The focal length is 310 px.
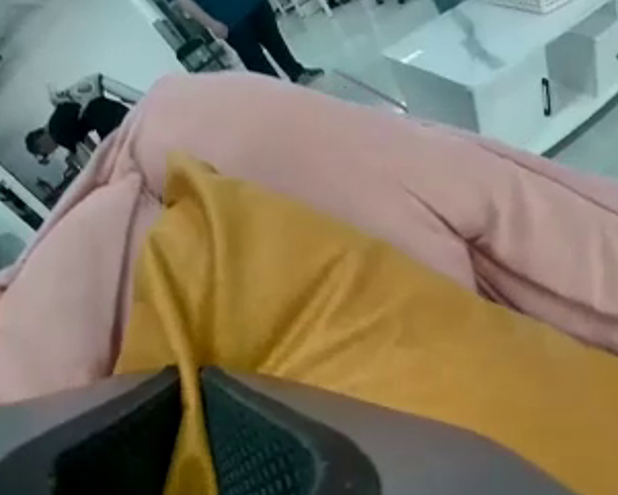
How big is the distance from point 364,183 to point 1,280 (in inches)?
11.51

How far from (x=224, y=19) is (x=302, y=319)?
211.6cm

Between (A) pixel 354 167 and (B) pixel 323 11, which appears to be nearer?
(A) pixel 354 167

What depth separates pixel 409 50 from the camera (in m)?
1.03

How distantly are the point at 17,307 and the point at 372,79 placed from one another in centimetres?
223.8

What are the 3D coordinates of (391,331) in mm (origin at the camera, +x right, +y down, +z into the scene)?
(38, 38, 148)

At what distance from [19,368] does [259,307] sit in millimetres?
166

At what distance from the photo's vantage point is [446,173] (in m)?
0.27

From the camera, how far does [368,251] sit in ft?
0.50

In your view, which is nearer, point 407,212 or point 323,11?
point 407,212

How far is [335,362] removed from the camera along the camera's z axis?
14.0 cm

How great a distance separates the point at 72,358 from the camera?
0.492ft

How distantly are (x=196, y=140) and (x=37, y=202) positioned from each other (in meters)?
1.43

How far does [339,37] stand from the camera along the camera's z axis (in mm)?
2671

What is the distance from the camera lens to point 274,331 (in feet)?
0.44

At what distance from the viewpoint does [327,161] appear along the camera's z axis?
0.808 ft

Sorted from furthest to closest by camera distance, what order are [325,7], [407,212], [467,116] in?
1. [325,7]
2. [467,116]
3. [407,212]

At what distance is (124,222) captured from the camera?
0.654ft

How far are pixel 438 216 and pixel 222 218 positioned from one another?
0.20m

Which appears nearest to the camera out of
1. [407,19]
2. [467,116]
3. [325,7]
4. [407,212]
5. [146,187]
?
[146,187]

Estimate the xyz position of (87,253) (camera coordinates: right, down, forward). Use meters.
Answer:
(-0.150, 0.008, 0.177)

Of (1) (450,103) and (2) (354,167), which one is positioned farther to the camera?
(1) (450,103)

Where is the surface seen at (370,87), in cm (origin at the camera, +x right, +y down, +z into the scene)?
(44.2, -100.3, 193.1)
